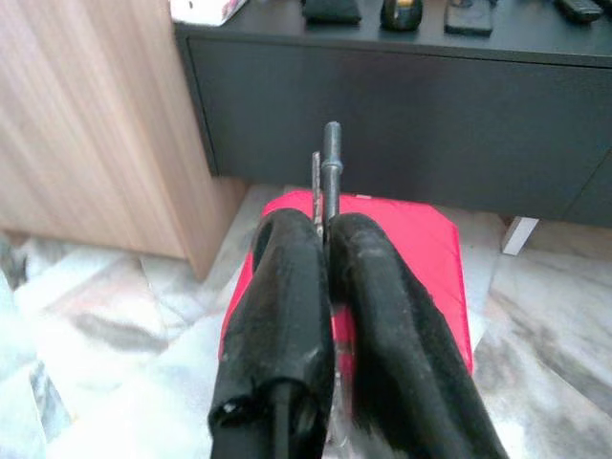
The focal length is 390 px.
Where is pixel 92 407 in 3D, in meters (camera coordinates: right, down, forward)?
(-0.424, 0.361, 0.767)

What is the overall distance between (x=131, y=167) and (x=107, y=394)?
46.7 cm

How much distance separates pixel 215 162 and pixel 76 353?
52.2cm

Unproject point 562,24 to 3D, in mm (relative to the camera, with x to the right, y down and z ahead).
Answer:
(411, -323, 603)

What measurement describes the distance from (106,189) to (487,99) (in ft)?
2.35

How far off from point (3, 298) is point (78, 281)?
0.577 ft

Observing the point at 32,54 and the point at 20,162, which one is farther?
the point at 20,162

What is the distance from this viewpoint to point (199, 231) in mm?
888

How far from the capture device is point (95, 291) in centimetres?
95.1

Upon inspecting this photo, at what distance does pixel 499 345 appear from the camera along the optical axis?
2.726ft

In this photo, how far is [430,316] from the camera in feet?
0.20

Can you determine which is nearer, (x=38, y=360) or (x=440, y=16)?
(x=440, y=16)

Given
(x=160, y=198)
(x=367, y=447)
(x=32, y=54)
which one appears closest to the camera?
(x=367, y=447)

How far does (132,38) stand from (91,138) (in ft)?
0.62

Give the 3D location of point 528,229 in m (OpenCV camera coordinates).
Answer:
(0.538, 0.005, 0.913)

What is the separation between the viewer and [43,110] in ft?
2.07

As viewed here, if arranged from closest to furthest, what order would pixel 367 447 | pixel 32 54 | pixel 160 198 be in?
pixel 367 447 → pixel 32 54 → pixel 160 198

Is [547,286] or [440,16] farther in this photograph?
[547,286]

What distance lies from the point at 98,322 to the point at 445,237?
2.642 feet

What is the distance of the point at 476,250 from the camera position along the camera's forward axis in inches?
39.61

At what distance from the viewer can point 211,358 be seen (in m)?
0.83

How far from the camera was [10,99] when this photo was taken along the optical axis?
0.63 m

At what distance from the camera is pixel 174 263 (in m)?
1.00
